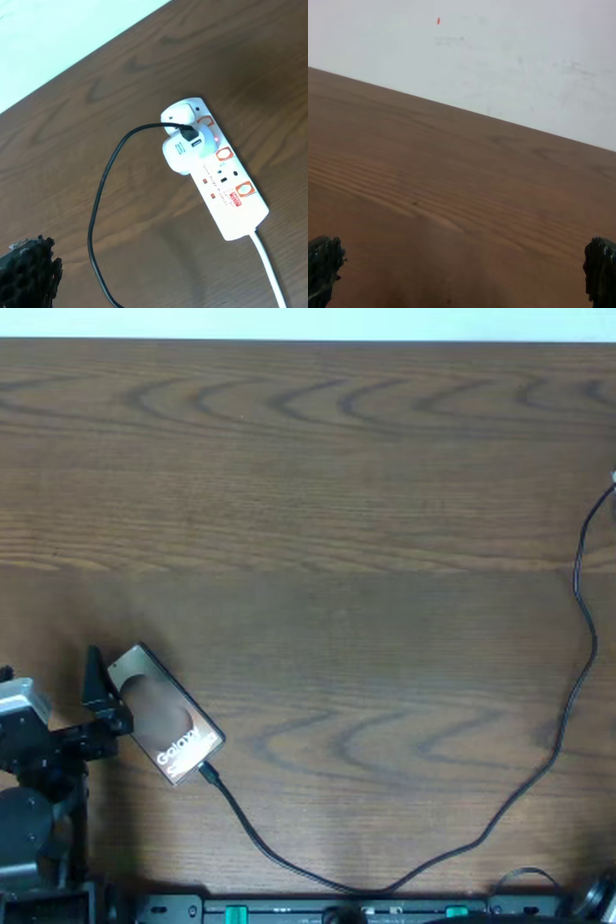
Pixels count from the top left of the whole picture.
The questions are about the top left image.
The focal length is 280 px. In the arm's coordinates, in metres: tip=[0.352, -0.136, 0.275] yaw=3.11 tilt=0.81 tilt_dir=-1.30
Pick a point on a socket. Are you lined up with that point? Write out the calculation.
Socket: pixel (221, 183)
Spot straight below the gripper: (246, 251)
Gap right in the picture ≈ -0.024 m
Gap up in the picture ≈ 0.083 m
Picture right, in the arm's axes = (cos(yaw), sin(yaw)) = (cos(3.11), sin(3.11)) = (-1.000, 0.032)
Picture up, in the arm's axes = (-sin(yaw), cos(yaw)) = (-0.032, -1.000)
Move = gap right × picture right + gap up × picture up = -0.024 × (-1.000, 0.032) + 0.083 × (-0.032, -1.000) = (0.021, -0.084) m
Target = tip + move = (0.352, -0.136) + (0.021, -0.084) = (0.373, -0.220) m
Length of the move = √(0.021² + (-0.084)²) = 0.087 m
Lined up (within 0.02 m)? 0.087 ≥ 0.02, so no
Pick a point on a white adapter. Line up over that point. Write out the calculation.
White adapter: pixel (182, 149)
Spot straight below the gripper: (246, 251)
Gap right in the picture ≈ -0.065 m
Gap up in the picture ≈ 0.122 m
Picture right, in the arm's axes = (cos(yaw), sin(yaw)) = (cos(3.11), sin(3.11)) = (-1.000, 0.032)
Picture up, in the arm's axes = (-sin(yaw), cos(yaw)) = (-0.032, -1.000)
Move = gap right × picture right + gap up × picture up = -0.065 × (-1.000, 0.032) + 0.122 × (-0.032, -1.000) = (0.061, -0.124) m
Target = tip + move = (0.352, -0.136) + (0.061, -0.124) = (0.413, -0.260) m
Length of the move = √(0.061² + (-0.124)²) = 0.138 m
Lined up to begin with (within 0.02 m)? 0.138 ≥ 0.02, so no
